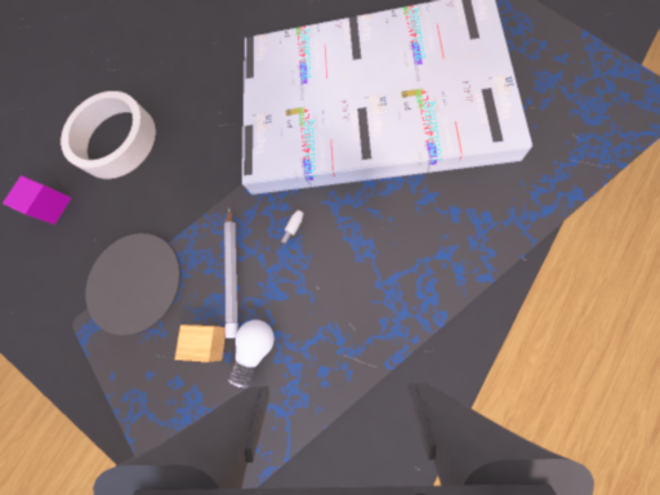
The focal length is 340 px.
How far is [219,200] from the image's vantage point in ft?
1.099

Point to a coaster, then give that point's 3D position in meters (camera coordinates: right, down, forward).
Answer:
(133, 284), at (-0.186, 0.035, 0.319)

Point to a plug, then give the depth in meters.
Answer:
(293,226), 0.303 meters

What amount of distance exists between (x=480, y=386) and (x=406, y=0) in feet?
1.279

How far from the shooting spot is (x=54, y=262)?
34.7 cm

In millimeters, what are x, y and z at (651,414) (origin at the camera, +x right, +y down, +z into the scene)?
(707, 367, 740)

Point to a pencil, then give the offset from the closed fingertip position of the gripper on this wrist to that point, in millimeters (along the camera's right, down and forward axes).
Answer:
(231, 277), offset (-91, -27, 171)

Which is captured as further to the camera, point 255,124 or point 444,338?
point 255,124

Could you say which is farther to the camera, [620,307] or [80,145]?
[620,307]

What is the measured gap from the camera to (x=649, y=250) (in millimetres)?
829

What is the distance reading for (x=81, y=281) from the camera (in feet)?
1.099

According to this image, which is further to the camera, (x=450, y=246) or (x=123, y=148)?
(x=123, y=148)

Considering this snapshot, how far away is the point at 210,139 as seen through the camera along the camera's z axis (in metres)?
0.357

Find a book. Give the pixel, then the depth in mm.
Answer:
(380, 97), 308 mm

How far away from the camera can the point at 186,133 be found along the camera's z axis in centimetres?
36.4

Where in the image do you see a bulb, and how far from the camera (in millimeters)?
(250, 351), 261 millimeters

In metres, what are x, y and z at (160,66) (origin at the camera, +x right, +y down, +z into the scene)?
(-0.200, -0.214, 0.398)

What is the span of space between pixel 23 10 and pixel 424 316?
2.171ft

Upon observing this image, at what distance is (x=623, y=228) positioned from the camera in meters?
0.852

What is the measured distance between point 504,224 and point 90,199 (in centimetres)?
41.2

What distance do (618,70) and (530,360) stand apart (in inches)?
27.43

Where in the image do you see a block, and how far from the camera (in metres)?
(200,343), 0.271 metres

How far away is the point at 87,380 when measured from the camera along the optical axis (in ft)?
1.004
